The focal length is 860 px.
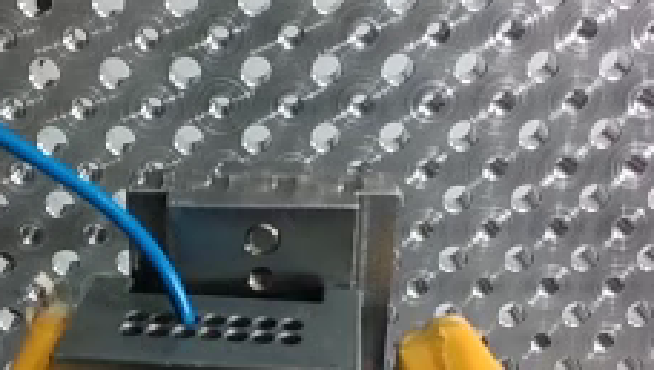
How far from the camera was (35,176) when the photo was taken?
0.251m

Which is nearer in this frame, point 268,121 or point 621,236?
point 268,121

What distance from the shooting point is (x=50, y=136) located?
0.247 m

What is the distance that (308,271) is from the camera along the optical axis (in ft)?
0.414

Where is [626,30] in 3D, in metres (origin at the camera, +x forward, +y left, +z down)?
(0.251, -0.082, -0.043)

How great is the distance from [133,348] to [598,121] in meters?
0.183

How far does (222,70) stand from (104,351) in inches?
5.57

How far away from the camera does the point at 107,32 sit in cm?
23.8

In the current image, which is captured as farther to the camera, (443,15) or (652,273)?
(652,273)

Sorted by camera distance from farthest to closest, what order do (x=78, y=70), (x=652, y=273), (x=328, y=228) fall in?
1. (x=652, y=273)
2. (x=78, y=70)
3. (x=328, y=228)

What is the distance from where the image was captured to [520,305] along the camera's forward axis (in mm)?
281

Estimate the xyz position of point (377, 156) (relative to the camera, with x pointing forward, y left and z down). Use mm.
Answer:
(258, -15, -8)

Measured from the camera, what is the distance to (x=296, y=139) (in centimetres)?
25.4

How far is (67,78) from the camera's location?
241 millimetres

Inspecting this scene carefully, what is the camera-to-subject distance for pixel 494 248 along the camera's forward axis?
273mm

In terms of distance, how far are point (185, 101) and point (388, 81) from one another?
5.9 centimetres

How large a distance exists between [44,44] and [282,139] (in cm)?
7.3

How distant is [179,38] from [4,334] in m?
0.113

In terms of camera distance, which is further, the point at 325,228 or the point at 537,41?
the point at 537,41

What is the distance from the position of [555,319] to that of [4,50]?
18.8 cm

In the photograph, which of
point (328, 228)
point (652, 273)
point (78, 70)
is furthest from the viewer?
point (652, 273)

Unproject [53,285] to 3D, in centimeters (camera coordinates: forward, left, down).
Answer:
(26.5, 8.6, 3.2)

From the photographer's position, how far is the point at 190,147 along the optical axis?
0.827 ft
